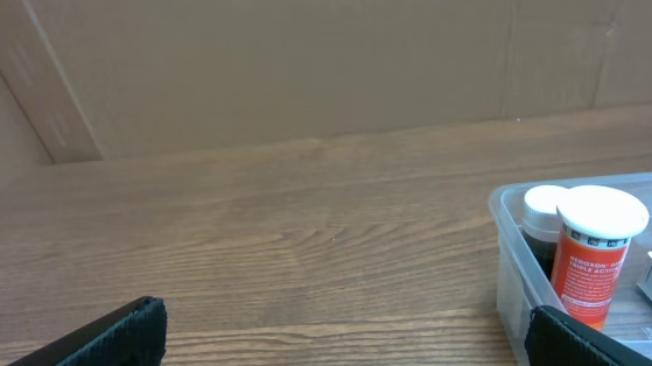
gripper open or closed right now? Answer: The gripper is open, with its fingers wide apart.
distance camera the orange-labelled bottle seen at x=600, y=252
Round it. Say it as you would aloud. Answer: fifteen centimetres
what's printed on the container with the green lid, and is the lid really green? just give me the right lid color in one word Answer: White
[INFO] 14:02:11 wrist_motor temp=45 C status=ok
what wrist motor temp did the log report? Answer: 45 C
What's the distance from my viewpoint to the surface at x=215, y=333? Round it. Say it as you would aloud. Answer: thirty-one centimetres
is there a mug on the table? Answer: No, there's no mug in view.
